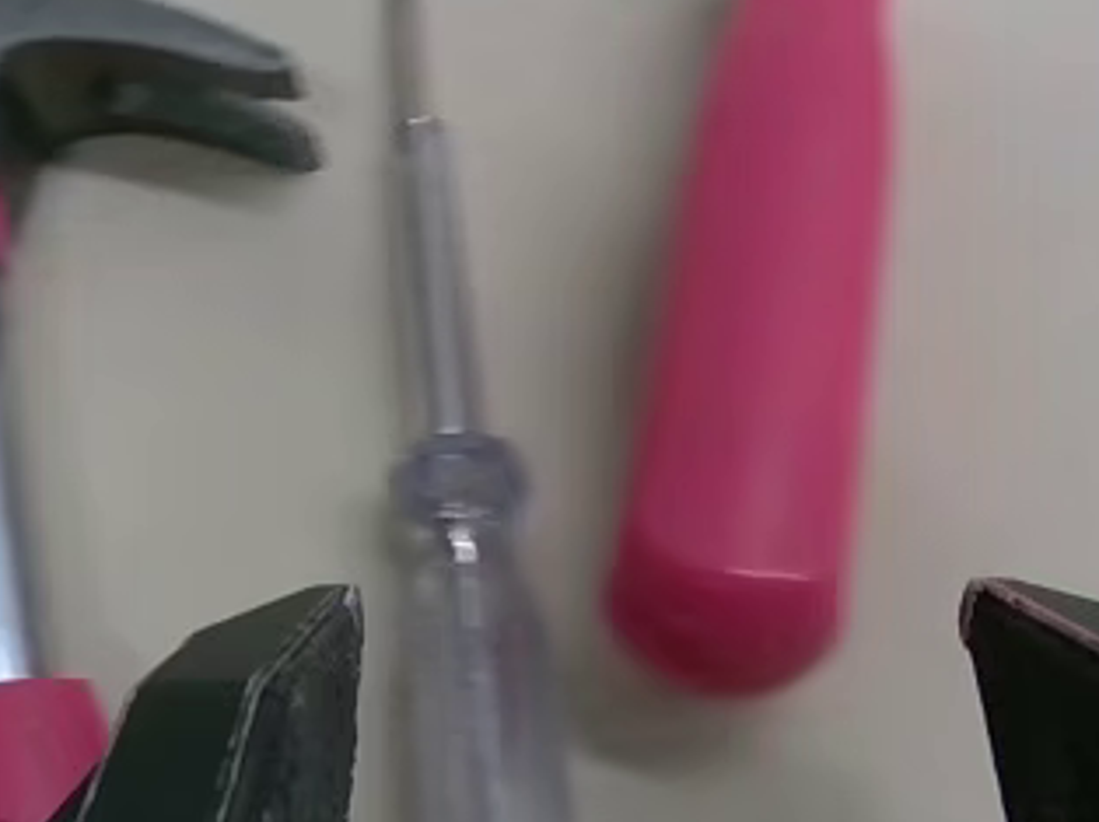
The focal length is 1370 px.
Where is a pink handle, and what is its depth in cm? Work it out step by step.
Location: (726, 592)
Opposite edges: (675, 254), (878, 293)
Size in pixels = sqrt((878 - 675)^2 + (293 - 254)^2) = 207 px
Actual size: about 1.8 cm
Depth = focal length * actual size / size in pixels = 1370 * 1.8 / 207 = 11.9 cm
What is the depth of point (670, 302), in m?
0.121
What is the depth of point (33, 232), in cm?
13.8
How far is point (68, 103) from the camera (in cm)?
13.9
